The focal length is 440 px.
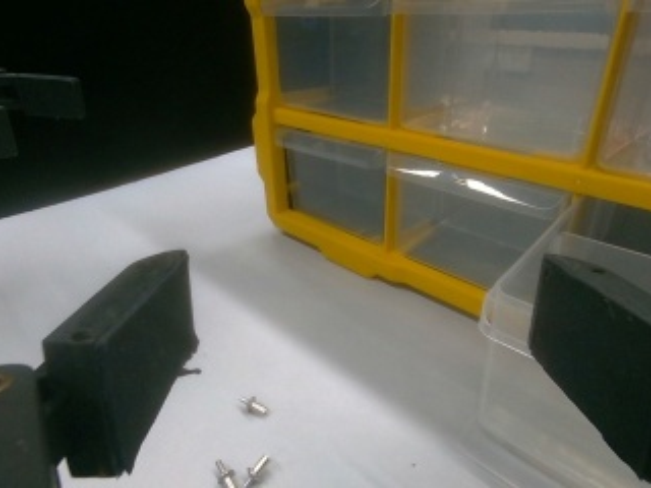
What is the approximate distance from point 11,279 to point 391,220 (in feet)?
1.053

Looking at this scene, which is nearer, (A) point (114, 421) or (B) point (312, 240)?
(A) point (114, 421)

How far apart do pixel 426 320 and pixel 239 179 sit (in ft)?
1.099

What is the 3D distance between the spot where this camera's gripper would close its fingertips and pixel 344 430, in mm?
150

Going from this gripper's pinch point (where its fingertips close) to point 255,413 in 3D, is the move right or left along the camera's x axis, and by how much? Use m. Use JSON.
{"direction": "left", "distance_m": 0.046}

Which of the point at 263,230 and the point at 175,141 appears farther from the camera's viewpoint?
the point at 175,141

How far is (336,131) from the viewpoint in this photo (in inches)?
12.87

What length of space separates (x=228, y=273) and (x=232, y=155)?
32.3 cm

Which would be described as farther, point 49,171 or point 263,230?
point 49,171

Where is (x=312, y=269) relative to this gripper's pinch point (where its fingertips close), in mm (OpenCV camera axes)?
(-19, 15, 256)

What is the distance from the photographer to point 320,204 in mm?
388

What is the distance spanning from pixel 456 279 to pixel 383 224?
0.227 ft

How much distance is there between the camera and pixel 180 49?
0.555m

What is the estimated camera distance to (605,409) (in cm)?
7.8

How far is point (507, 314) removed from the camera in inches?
6.21

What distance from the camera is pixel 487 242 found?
283mm

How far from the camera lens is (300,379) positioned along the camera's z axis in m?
0.263

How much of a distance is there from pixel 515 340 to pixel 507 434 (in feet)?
0.189

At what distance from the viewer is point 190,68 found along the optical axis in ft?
1.874

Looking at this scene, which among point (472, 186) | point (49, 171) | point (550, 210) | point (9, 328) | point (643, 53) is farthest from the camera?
point (49, 171)

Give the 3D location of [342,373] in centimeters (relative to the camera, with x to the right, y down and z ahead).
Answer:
(1.0, 7.8, 26.6)

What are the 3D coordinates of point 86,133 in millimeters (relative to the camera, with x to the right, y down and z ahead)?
(-280, -130, 512)

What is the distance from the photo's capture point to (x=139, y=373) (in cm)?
7.2

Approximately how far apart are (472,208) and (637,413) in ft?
0.731

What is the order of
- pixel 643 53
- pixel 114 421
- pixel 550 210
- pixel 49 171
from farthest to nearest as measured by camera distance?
pixel 49 171
pixel 550 210
pixel 643 53
pixel 114 421

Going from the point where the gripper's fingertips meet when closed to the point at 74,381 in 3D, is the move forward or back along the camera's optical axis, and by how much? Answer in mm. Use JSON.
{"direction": "back", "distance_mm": 50}

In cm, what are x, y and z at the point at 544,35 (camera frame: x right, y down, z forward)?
(10.7, -10.3, 21.7)
